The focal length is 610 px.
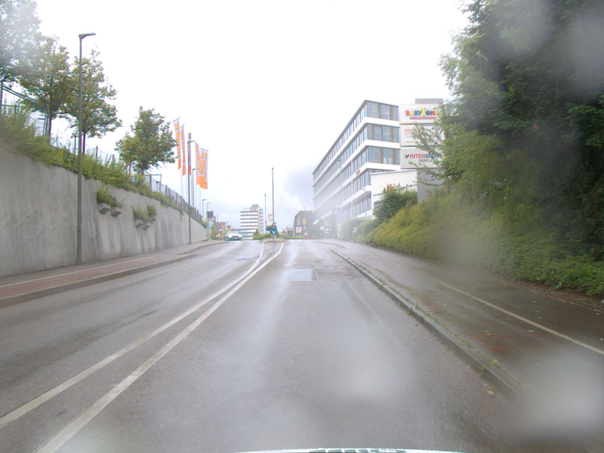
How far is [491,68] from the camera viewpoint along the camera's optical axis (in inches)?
457

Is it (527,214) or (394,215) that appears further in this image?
(394,215)

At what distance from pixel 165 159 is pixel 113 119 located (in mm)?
12489

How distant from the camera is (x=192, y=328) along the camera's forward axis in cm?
959

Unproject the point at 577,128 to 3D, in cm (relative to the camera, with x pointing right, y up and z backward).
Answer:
(466, 158, -1011)

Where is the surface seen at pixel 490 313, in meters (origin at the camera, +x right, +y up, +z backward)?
(2.90, -1.28, -9.30)

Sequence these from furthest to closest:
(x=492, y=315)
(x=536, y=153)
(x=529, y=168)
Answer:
(x=529, y=168), (x=536, y=153), (x=492, y=315)

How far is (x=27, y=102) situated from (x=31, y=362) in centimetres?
2101

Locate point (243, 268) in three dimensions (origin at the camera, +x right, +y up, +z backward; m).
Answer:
(-2.09, -1.45, -21.85)

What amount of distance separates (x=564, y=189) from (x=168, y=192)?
117ft

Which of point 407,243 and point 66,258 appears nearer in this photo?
point 66,258

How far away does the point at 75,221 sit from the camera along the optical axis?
22.8 meters

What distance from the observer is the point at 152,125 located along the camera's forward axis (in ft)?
138

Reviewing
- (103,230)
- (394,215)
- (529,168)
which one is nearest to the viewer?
(529,168)

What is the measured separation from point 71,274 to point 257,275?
6206mm

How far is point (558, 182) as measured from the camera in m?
12.0

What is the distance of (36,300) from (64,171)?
1056cm

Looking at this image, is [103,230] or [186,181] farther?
[186,181]

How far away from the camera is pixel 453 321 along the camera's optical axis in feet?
28.4

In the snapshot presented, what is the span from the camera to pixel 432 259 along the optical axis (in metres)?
21.6

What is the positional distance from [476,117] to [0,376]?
942 cm

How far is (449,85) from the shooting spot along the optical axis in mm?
17324

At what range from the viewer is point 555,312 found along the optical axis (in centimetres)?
904
